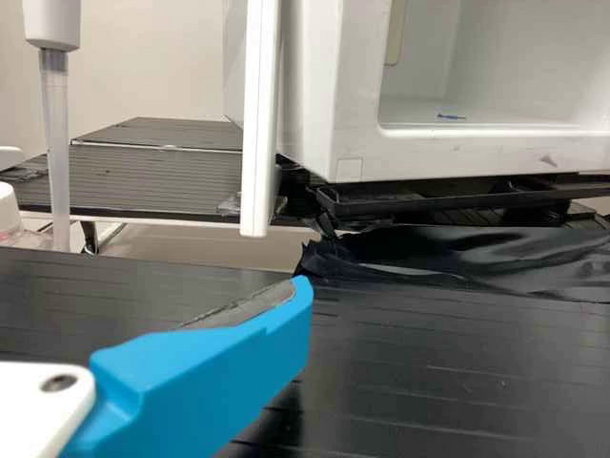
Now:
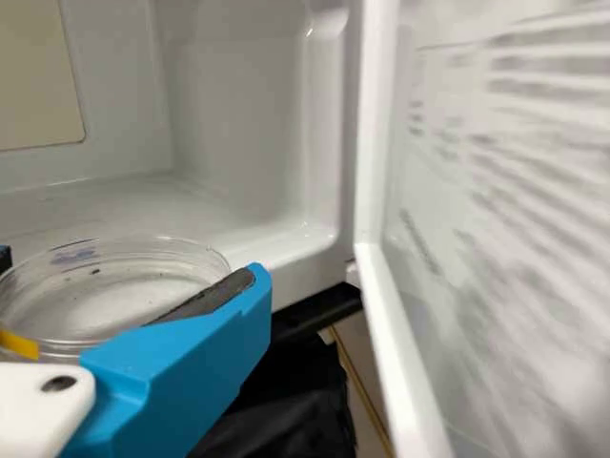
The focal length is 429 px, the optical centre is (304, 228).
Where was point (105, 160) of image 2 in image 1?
[402, 82]
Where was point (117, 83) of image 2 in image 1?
[428, 25]
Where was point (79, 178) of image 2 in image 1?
[383, 92]
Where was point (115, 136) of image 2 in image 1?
[414, 65]
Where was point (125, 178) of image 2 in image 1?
[411, 97]
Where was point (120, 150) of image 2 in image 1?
[414, 75]
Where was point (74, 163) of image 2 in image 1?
[384, 80]
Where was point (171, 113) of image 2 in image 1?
[457, 51]
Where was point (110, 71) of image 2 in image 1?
[426, 15]
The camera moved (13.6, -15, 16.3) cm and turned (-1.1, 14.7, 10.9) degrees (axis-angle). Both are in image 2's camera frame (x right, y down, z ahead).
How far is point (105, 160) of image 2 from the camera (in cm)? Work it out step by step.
In image 1: (402, 82)
Lens distortion: small
With the camera's turn undone = (402, 82) rotated by (1.1, -14.7, -10.9) degrees = (262, 70)
Disparity in x = 262 − 105 = 157 px
Pixels from centre = 262 − 304 = -42 px
Depth = (focal length × move right − pixels from centre × move ahead) / disparity = (429 × 13.6 − (-42) × 16.3) / 157 = (5834.4 − (-684.6)) / 157 = 6519 / 157 = 41.5 cm
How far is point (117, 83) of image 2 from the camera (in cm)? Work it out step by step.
In image 1: (428, 25)
Lens distortion: small
With the camera's turn undone = (428, 25) rotated by (1.1, -14.7, -10.9) degrees = (276, 12)
Disparity in x = 276 − 117 = 159 px
Pixels from centre = 276 − 304 = -28 px
Depth = (focal length × move right − pixels from centre × move ahead) / disparity = (429 × 13.6 − (-28) × 16.3) / 159 = (5834.4 − (-456.4)) / 159 = 6290.8 / 159 = 39.6 cm
